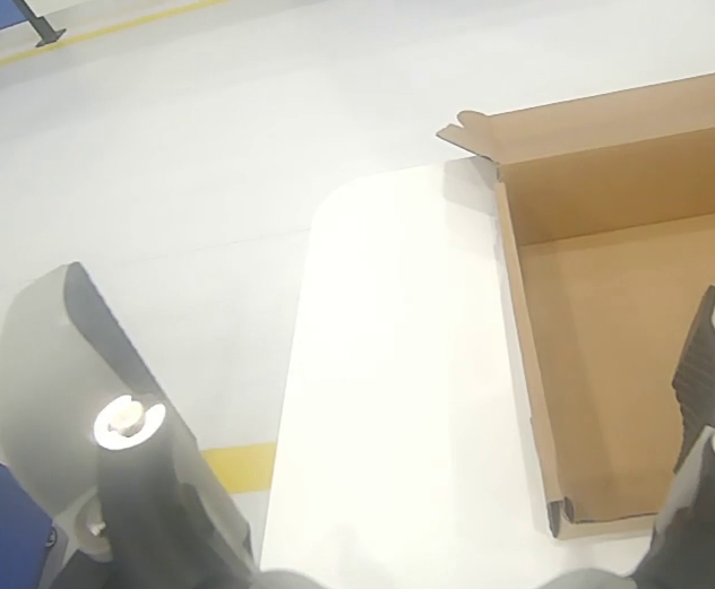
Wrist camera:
What is the distance between the surface at 315,202 and the surface at 639,455, measured point to point? A rough figure will do.
Answer:
Around 1.5 metres.
What depth would a depth sensor at the camera report for the surface at 60,181? A rough figure will do.
Answer:
Around 2.2 metres.
In this picture, how far from the camera is the surface at 639,455? A rough figure will do.
Answer:
Around 0.3 metres.
Along the viewing direction, how far away is the surface at 336,68? A rough figure will do.
Answer:
Around 2.1 metres.
The surface at 36,166 — depth? A rough figure will do.
Answer:
Around 2.3 metres.
